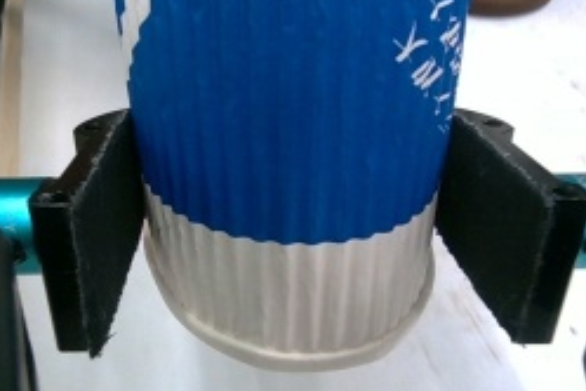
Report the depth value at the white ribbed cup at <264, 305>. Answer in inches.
3.9
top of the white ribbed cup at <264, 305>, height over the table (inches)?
3.9
